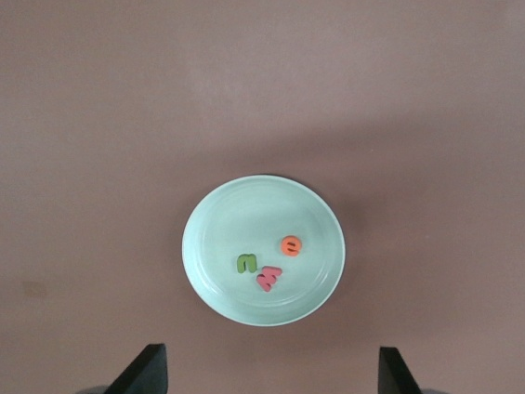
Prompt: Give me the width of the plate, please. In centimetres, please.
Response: 19.8 centimeters

